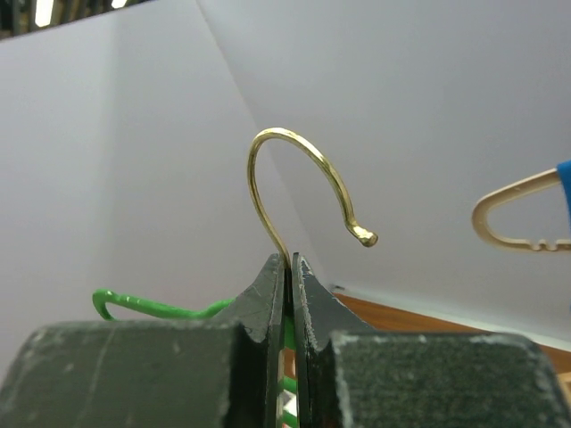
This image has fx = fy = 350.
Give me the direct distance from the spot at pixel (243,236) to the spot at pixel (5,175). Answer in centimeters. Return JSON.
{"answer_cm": 53}
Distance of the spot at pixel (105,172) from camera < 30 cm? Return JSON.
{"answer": false}
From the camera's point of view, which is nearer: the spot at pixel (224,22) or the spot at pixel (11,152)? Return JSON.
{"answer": "spot at pixel (11,152)"}
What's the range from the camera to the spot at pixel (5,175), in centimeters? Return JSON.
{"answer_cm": 64}
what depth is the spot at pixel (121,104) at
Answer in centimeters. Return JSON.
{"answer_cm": 76}
